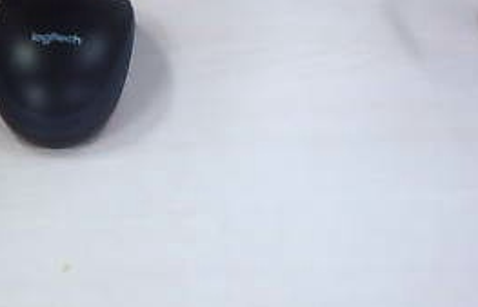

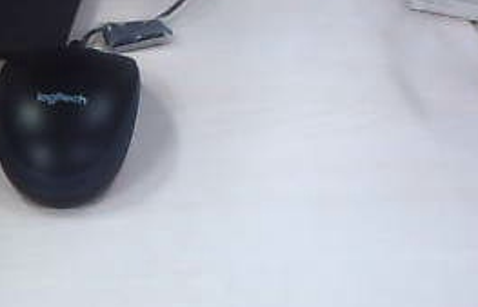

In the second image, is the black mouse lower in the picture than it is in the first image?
yes

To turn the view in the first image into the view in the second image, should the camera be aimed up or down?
up

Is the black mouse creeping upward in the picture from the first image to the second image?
no

